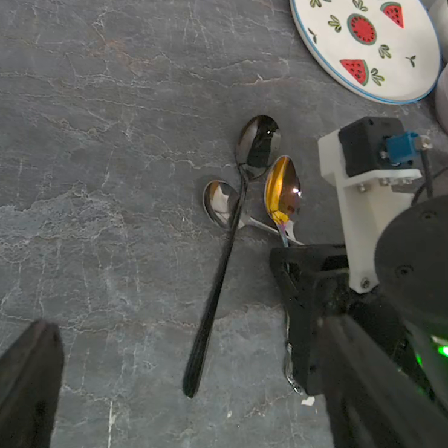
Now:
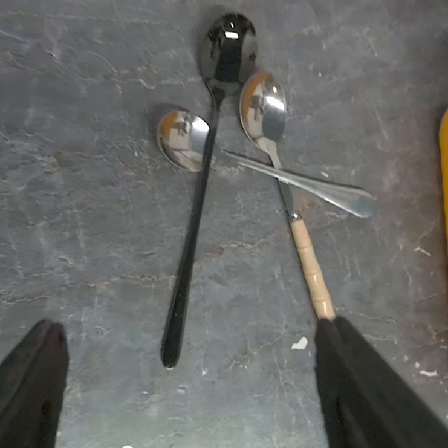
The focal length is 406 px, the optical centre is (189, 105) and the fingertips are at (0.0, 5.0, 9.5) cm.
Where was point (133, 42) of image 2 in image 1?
[185, 131]
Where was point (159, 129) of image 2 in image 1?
[205, 195]
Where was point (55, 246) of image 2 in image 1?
[118, 288]
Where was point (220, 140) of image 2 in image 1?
[246, 217]
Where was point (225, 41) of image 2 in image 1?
[257, 134]
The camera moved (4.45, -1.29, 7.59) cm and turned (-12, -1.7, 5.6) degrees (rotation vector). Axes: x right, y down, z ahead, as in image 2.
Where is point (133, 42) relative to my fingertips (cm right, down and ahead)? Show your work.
Same point in image 1: (185, 131)
Lens distortion: small
With the camera's turn undone = (185, 131) rotated by (12, 1.7, -5.6) degrees = (195, 45)
Parallax in x = 195 - 133 = 62 px
Pixels from centre = 195 - 189 = 6 px
Depth = (focal length * move right - pixels from centre * move ahead) / parallax = (406 * 4.45 - 6 * 7.59) / 62 = (1806.7 - 45.54) / 62 = 1761.16 / 62 = 28.4 cm
Right of the camera ≈ -3.9 cm
Down from the camera ≈ -4.2 cm
From the fingertips = (right, down, depth) - fingertips = (-3.9, -4.2, 28.4) - (0.0, 5.0, 9.5) = (-3.9, -9.2, 18.9) cm
Between the fingers? no
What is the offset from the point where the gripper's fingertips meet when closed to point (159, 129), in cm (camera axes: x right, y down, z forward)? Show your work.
Same point in image 1: (205, 195)
Lens distortion: small
With the camera's turn undone = (205, 195) rotated by (12, 1.7, -5.6) degrees = (221, 106)
Parallax in x = 221 - 159 = 62 px
Pixels from centre = 221 - 189 = 32 px
Depth = (focal length * move right - pixels from centre * move ahead) / parallax = (406 * 4.45 - 32 * 7.59) / 62 = (1806.7 - 242.88) / 62 = 1563.82 / 62 = 25.2 cm
Right of the camera = (x - centre x) * depth / focal length = (159 - 189) * 25.2 / 406 = -1.9 cm
Down from the camera = (y - centre y) * depth / focal length = (129 - 105) * 25.2 / 406 = 1.5 cm
From the fingertips = (right, down, depth) - fingertips = (-1.9, 1.5, 25.2) - (0.0, 5.0, 9.5) = (-1.9, -3.5, 15.7) cm
Between the fingers? no
